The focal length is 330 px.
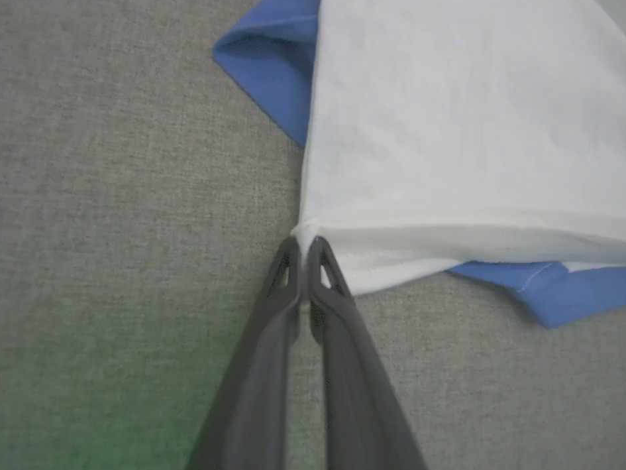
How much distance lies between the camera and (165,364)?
9.9cm

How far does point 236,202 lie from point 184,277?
0.033 metres

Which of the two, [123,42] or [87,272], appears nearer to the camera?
[87,272]

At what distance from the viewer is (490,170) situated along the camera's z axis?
0.538ft

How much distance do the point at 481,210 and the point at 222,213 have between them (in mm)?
118

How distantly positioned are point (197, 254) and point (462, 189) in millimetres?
122

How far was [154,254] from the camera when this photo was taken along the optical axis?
4.15 inches

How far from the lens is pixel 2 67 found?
0.103m

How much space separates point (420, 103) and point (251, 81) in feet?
0.264

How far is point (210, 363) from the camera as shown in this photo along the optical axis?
103 millimetres

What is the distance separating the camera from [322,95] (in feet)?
0.470

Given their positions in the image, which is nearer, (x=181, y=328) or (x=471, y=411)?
(x=181, y=328)

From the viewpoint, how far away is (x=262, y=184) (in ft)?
0.414

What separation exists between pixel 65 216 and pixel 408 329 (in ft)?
0.436

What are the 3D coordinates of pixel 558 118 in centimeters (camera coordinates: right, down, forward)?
(13.6, -6.5, 18.4)

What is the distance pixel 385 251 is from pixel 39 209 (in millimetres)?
126

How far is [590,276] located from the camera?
0.578 ft

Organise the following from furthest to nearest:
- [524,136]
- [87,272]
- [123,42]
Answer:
[524,136] > [123,42] > [87,272]

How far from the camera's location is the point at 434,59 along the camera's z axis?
164mm

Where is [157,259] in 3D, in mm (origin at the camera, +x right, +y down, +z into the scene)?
(-52, 8, 106)

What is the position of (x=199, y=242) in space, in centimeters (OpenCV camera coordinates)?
(-4.0, 0.2, 11.2)

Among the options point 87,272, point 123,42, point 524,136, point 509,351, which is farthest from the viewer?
point 524,136
